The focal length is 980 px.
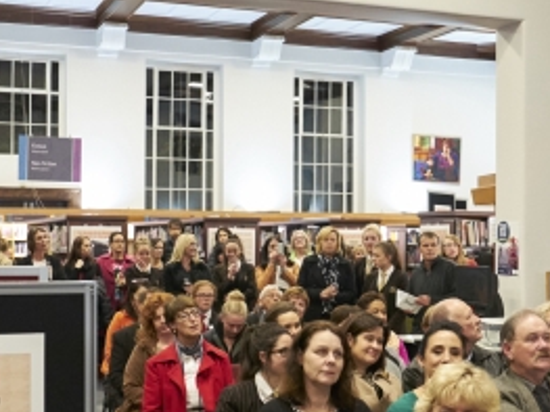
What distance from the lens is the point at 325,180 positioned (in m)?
17.1

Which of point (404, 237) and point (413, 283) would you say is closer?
point (413, 283)

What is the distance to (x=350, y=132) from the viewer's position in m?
17.3

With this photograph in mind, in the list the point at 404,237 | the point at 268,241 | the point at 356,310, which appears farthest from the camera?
the point at 404,237

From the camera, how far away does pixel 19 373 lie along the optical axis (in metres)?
1.25

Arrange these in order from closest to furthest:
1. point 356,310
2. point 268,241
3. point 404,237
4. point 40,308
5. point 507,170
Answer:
point 40,308 → point 356,310 → point 507,170 → point 268,241 → point 404,237

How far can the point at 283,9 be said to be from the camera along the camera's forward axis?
6493 mm

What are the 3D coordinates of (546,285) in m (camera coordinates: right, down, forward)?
(1.87, 0.55, 6.77)

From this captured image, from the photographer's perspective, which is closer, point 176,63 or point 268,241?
point 268,241

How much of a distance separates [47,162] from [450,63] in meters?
8.46

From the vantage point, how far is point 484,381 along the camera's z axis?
9.44 feet

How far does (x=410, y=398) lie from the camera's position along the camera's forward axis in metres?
3.83

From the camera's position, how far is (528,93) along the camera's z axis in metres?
6.80

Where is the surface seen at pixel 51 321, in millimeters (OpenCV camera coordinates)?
(-294, 151, 1284)

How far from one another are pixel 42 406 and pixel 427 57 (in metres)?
16.7

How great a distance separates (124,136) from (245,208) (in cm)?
229

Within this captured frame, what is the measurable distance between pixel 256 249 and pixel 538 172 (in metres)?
6.34

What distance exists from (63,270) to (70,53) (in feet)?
21.1

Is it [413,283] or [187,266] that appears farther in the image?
[187,266]

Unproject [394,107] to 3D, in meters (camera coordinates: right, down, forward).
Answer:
(2.07, -1.71, 17.24)

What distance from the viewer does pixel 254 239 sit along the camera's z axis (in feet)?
42.1

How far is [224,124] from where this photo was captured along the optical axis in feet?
53.0

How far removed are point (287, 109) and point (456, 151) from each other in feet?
10.9
